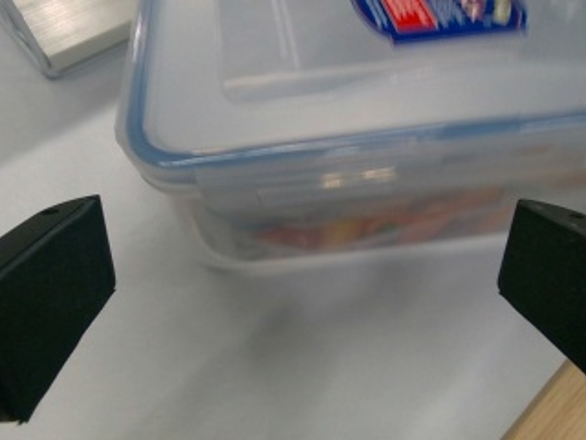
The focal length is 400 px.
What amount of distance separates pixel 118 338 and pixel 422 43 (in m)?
0.142

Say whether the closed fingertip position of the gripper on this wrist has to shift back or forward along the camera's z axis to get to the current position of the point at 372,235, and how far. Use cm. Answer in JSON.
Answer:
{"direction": "forward", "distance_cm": 3.5}

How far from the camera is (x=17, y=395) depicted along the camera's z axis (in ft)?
0.209

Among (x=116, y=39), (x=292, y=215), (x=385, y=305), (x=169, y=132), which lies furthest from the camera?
(x=116, y=39)

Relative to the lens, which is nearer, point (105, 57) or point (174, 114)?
point (174, 114)

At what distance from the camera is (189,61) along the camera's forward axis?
0.395 ft

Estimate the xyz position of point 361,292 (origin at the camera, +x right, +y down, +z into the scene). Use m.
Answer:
(0.026, 0.027, 0.149)

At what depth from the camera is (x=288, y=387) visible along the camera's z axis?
0.423ft

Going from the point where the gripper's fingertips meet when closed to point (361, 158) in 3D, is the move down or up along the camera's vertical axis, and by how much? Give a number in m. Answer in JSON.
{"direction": "up", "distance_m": 0.022}

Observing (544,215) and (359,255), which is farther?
(359,255)

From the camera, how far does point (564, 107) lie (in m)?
0.111

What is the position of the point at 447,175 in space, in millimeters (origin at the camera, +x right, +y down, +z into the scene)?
(43, -12, 112)

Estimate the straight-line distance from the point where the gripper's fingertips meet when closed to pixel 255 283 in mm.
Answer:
46

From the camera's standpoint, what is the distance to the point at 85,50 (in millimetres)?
222

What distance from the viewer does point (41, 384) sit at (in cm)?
6.9

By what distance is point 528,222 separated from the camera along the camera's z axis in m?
0.085

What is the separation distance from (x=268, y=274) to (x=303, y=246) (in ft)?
0.058

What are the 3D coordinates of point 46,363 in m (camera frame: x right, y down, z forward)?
(-0.045, 0.027, 0.071)

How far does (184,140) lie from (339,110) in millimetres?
43

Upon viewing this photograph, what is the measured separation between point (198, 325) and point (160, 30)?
0.335 ft

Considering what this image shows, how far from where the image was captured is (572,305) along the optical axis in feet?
0.247

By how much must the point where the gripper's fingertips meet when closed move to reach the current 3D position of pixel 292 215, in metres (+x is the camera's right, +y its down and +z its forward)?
(-0.006, -0.008, 0.012)

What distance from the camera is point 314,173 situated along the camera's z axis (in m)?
0.102

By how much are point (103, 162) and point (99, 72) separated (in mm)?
75

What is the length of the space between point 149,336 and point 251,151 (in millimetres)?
81

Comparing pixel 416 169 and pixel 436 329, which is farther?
pixel 436 329

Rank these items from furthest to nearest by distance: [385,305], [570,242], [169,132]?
[385,305] → [169,132] → [570,242]
